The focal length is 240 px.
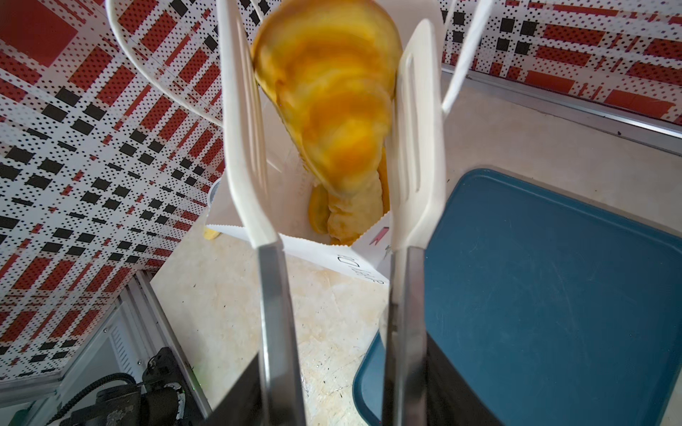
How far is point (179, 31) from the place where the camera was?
44.3cm

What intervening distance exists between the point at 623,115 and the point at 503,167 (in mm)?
183

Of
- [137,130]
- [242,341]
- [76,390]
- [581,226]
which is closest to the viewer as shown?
[581,226]

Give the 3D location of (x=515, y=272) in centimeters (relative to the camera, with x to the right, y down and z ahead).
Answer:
(22.4, 8.0, 31.7)

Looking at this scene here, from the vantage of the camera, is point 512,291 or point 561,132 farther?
point 561,132

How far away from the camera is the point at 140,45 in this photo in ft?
1.36

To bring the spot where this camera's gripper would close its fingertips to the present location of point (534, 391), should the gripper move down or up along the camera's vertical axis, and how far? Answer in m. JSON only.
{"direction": "down", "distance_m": 0.148}

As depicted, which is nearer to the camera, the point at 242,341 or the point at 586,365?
the point at 586,365

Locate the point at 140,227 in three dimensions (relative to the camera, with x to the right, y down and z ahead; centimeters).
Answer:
(-47.7, 4.3, 55.3)

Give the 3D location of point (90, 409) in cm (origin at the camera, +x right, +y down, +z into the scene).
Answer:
(-33.9, 25.0, 31.7)

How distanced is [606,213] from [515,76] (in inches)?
10.51

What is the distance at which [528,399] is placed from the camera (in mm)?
276

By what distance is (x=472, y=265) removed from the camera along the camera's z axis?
33.6 centimetres

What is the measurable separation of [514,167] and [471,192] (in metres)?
0.07

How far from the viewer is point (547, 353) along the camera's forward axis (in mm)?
282

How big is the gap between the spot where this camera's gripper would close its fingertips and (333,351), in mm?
323

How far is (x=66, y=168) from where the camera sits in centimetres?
41.8

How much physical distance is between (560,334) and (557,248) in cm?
9.7

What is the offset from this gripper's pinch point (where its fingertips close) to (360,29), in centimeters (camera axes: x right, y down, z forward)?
(0.7, -11.7, 0.1)

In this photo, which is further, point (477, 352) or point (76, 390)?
point (76, 390)

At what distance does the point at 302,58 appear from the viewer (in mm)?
95

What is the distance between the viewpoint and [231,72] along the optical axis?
74 mm

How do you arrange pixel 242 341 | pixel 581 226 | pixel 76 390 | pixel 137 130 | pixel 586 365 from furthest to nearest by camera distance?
1. pixel 76 390
2. pixel 137 130
3. pixel 242 341
4. pixel 581 226
5. pixel 586 365

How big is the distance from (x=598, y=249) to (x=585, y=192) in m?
0.07

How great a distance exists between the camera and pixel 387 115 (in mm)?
101

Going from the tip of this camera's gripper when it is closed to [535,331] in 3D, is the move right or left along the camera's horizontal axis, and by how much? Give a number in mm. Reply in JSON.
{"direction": "right", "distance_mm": 233}

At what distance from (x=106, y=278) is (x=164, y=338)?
21.1cm
